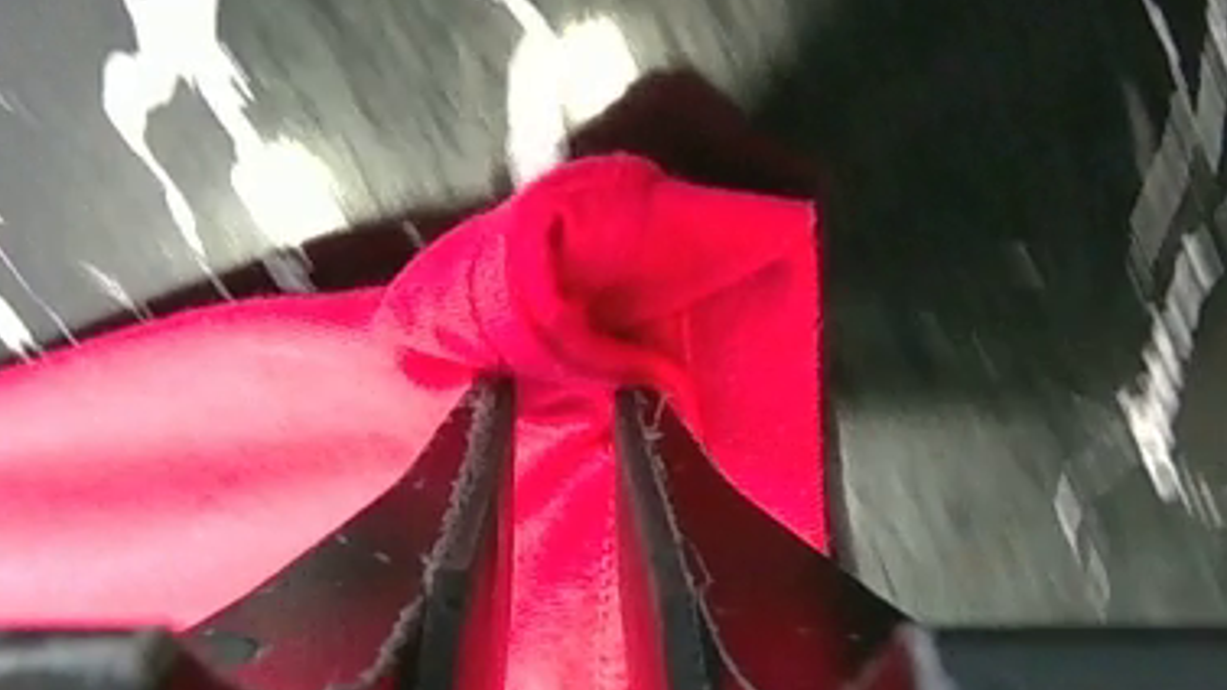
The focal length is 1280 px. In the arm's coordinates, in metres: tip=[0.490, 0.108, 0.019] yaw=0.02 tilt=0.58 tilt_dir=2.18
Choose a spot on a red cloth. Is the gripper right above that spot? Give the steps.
Red cloth: pixel (131, 476)
Going straight down, the gripper lands at: (561, 414)
Error right in the image ≈ -0.068 m
Error up in the image ≈ -0.025 m
Image right, in the arm's axes = (cos(yaw), sin(yaw)) = (cos(0.02), sin(0.02)) = (1.000, 0.020)
Image up, in the arm's axes = (-sin(yaw), cos(yaw)) = (-0.020, 1.000)
Move = error right × image right + error up × image up = -0.068 × (1.000, 0.020) + (-0.025) × (-0.020, 1.000) = (-0.068, -0.026) m
Target = tip + move = (0.490, 0.108) + (-0.068, -0.026) = (0.422, 0.082) m
Length of the move = √((-0.068)² + (-0.026)²) = 0.073 m
Lined up (within 0.02 m)? 0.073 ≥ 0.02, so no
